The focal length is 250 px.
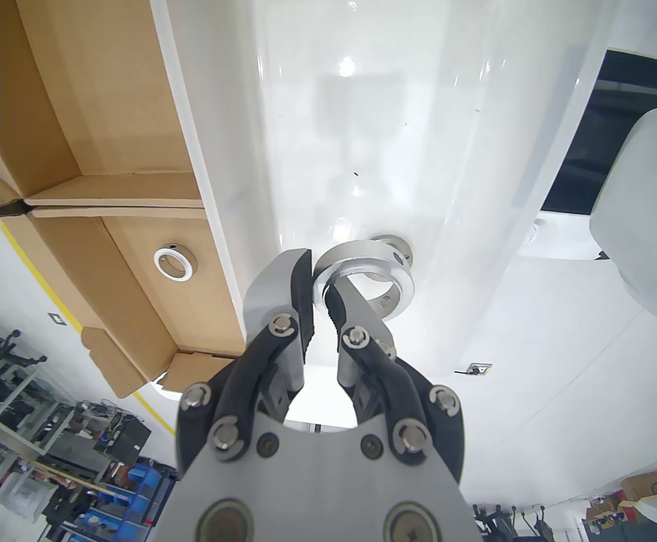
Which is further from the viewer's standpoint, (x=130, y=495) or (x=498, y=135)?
(x=130, y=495)

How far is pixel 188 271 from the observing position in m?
0.304

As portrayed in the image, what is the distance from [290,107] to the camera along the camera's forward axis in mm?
196

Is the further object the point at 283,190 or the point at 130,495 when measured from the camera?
the point at 130,495

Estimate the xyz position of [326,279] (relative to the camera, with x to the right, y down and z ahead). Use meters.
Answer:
(0.003, 0.003, 0.120)

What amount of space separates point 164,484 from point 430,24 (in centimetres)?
598.3

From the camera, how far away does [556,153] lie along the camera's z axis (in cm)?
11.2

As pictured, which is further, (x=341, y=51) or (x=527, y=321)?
(x=527, y=321)

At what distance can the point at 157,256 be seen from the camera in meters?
0.294

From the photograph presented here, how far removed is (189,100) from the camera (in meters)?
0.125

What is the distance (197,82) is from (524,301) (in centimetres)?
139.9

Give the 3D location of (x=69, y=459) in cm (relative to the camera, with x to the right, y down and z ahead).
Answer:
(-304.3, 224.3, 262.2)

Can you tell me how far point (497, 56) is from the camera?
0.159m

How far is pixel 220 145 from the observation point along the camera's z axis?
6.34 inches

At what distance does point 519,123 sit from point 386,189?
0.112m

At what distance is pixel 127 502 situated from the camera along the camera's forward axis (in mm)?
3520

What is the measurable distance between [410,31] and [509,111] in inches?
3.74

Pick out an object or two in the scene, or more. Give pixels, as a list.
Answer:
- metal ring [405, 282]
